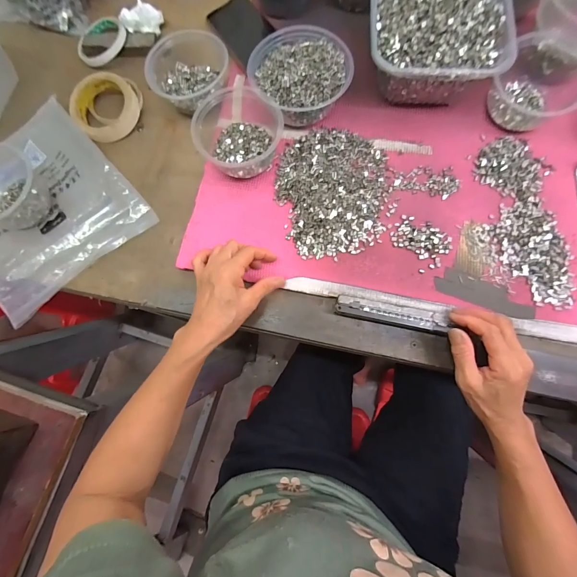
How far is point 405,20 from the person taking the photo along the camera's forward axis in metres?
0.39

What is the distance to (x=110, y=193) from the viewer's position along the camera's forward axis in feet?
1.47

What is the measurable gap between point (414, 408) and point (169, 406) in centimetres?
38.4

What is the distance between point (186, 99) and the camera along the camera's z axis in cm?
44.8

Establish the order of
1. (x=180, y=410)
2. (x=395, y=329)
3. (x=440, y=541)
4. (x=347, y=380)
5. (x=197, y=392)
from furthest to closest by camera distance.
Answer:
(x=197, y=392) → (x=347, y=380) → (x=440, y=541) → (x=395, y=329) → (x=180, y=410)

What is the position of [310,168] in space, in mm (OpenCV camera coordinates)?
(30, -166, 424)

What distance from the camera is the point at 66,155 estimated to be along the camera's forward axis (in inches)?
17.93

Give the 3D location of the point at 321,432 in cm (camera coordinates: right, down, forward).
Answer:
(5.8, 24.8, 52.8)

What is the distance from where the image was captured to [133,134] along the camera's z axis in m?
0.47

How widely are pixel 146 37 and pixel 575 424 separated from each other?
1.34 m

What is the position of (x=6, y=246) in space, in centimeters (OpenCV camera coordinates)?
(-40.7, -6.1, 44.0)

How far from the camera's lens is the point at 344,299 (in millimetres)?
374

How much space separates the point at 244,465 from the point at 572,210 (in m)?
0.61

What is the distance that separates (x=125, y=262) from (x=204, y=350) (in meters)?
0.19

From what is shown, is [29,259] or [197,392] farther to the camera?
[197,392]

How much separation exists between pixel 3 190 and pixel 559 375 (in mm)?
792

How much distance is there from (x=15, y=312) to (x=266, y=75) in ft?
1.52

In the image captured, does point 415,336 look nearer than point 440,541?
Yes

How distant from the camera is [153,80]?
428 millimetres

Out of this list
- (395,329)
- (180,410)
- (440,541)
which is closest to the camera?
(180,410)

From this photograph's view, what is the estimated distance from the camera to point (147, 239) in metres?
0.43

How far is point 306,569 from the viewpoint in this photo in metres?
0.23

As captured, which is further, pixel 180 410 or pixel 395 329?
pixel 395 329
